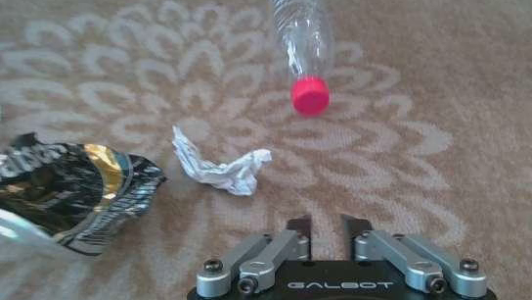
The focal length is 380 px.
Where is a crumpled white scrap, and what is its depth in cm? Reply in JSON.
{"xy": [220, 169], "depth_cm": 27.8}
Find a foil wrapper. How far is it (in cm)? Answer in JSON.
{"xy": [68, 189], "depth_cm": 22.9}
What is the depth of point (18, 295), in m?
0.213
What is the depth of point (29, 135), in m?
0.232
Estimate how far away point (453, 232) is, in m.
0.282
